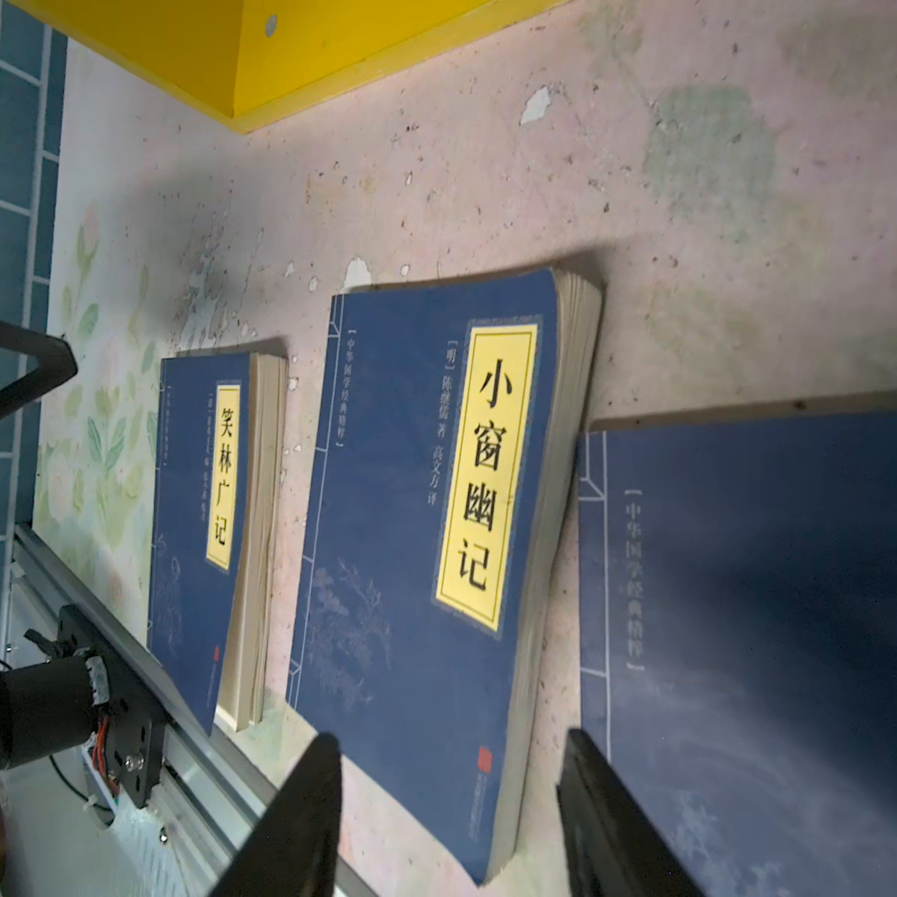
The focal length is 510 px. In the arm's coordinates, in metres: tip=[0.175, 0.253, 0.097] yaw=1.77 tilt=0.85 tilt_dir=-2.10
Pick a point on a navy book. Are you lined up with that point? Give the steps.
Navy book: at (203, 421)
Spot straight below the gripper: (602, 659)
Offset right in the picture ≈ -0.228 m
Offset up in the picture ≈ 0.089 m
Picture right, in the arm's axes = (cos(yaw), sin(yaw)) = (cos(1.77), sin(1.77)) = (-0.198, 0.980)
Picture up, in the arm's axes = (-sin(yaw), cos(yaw)) = (-0.980, -0.198)
Move = offset right * picture right + offset up * picture up = -0.228 * (-0.198, 0.980) + 0.089 * (-0.980, -0.198) = (-0.042, -0.241) m
Target = tip + move = (0.175, 0.253) + (-0.042, -0.241) = (0.133, 0.012) m
Length of the move = sqrt((-0.042)^2 + (-0.241)^2) = 0.245 m
Lined up (within 0.02 m)? 0.245 >= 0.02, so no
